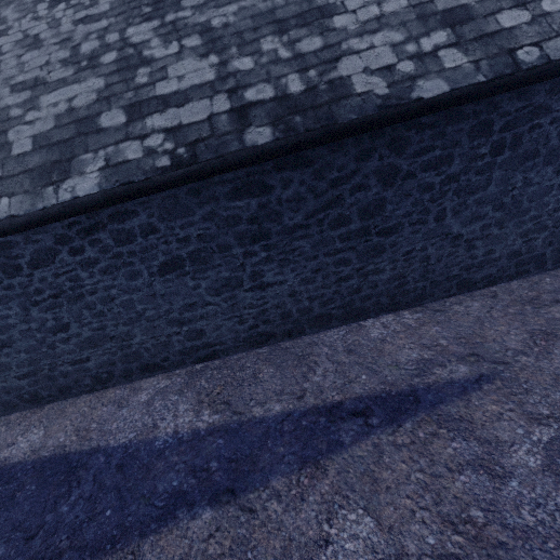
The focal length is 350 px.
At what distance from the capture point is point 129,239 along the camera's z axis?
14.7 ft

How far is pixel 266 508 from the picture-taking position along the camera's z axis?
10.7 ft

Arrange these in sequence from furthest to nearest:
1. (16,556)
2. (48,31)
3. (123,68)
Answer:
(48,31), (123,68), (16,556)

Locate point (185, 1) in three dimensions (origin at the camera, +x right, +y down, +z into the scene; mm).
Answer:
(-1374, -3980, 5089)

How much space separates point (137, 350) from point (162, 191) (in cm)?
250

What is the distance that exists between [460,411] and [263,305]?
2805mm

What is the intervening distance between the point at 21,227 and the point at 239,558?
14.1ft

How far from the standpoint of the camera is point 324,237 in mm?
4852

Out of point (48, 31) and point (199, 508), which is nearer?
point (199, 508)

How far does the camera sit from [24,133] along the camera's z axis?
4473mm

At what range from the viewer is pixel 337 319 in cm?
548

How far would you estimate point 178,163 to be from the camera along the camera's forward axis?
4.08m

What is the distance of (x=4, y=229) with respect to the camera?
159 inches

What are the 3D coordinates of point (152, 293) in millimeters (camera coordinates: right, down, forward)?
(-1826, 203, 4852)

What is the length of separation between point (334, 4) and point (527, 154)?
10.4ft

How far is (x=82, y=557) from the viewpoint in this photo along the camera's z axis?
3184 millimetres

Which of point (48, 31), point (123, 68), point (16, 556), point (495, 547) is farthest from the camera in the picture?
point (48, 31)

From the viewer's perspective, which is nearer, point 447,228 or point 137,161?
point 137,161

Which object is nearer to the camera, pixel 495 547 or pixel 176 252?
pixel 495 547

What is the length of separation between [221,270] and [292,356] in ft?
5.44

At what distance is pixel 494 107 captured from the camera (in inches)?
175

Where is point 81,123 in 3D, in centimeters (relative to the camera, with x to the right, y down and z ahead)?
(-257, -200, 443)

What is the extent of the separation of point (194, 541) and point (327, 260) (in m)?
3.64
